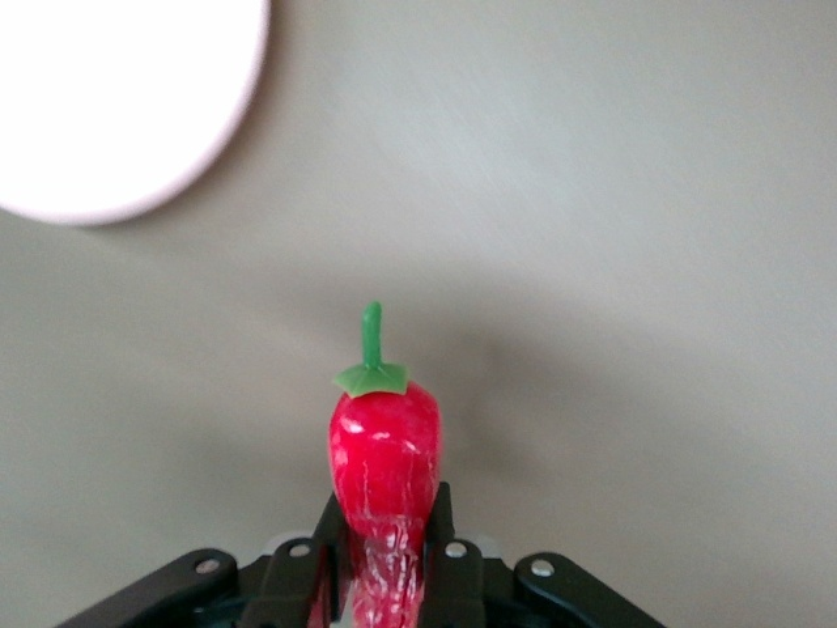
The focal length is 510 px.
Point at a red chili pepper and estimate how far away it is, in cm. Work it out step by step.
Pixel: (385, 432)
Edges: (331, 465), (438, 465)
Size in pixels = 438 - 331 = 107 px
Real size ≈ 2.7 cm
Distance = focal length * real size / size in pixels = 510 * 2.7 / 107 = 12.9 cm
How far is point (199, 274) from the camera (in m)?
0.254
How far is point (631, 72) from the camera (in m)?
0.214
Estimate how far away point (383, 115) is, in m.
0.230
